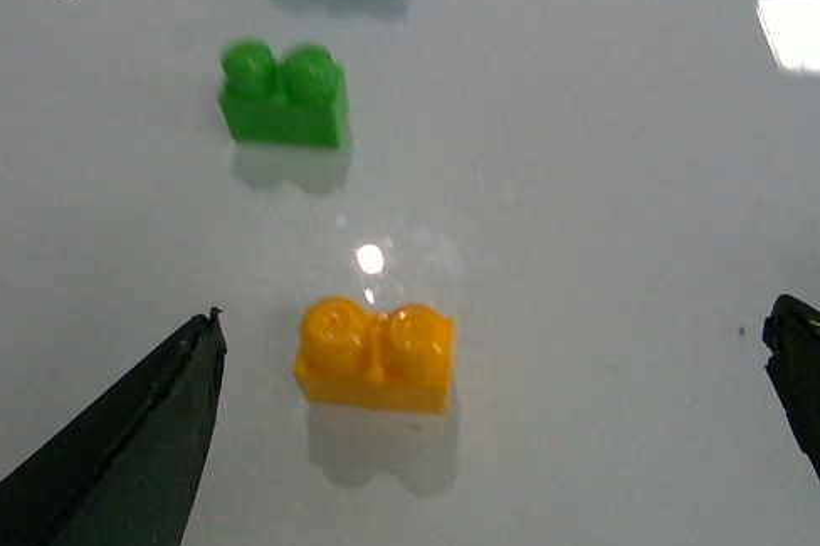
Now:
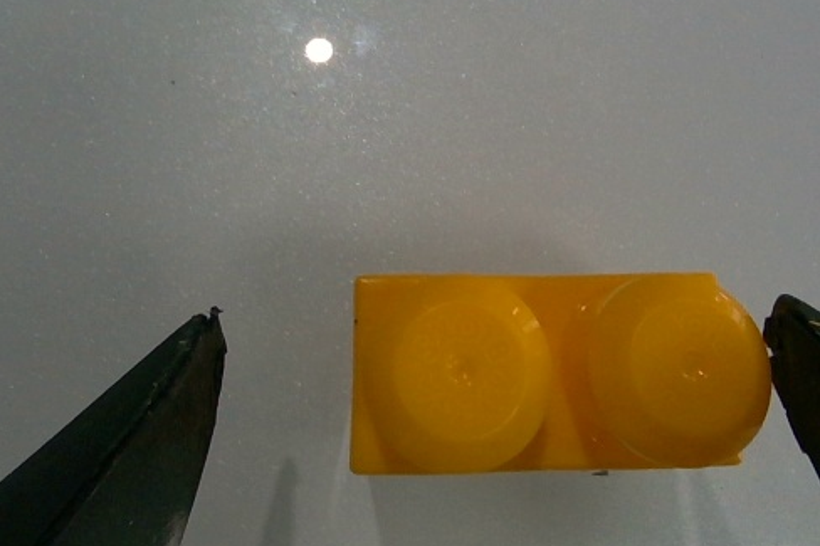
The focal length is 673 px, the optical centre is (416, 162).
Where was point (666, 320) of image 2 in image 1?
[412, 317]
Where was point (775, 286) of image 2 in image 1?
[526, 354]
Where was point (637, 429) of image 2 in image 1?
[397, 354]
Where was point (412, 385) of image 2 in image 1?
[318, 328]
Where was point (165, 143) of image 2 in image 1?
[242, 262]
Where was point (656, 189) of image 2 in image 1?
[473, 302]
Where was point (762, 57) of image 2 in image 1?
[540, 244]
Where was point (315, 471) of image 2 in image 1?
[287, 413]
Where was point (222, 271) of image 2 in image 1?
[259, 321]
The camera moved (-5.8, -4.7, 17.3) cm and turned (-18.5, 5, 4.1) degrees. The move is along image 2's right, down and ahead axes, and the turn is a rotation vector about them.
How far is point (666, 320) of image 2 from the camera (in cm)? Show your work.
In image 1: (412, 317)
Lens distortion: small
With the camera's turn undone = (412, 317) rotated by (18.5, -5, -4.1) degrees = (357, 99)
Parallax in x = 357 - 666 = -309 px
Pixels from centre = 357 - 416 = -59 px
Depth = (focal length × move right - pixels from centre × move ahead) / parallax = (673 × (-5.8) - (-59) × 17.3) / (-309) = (-3903.4 - (-1020.7)) / (-309) = -2882.7 / (-309) = 9.3 cm
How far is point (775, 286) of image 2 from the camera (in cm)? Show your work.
In image 1: (526, 354)
Lens distortion: small
With the camera's turn undone = (526, 354) rotated by (18.5, -5, -4.1) degrees = (468, 125)
Parallax in x = 468 - 775 = -307 px
Pixels from centre = 468 - 416 = 52 px
Depth = (focal length × move right - pixels from centre × move ahead) / parallax = (673 × (-5.8) - 52 × 17.3) / (-307) = (-3903.4 - 899.6) / (-307) = -4803 / (-307) = 15.6 cm
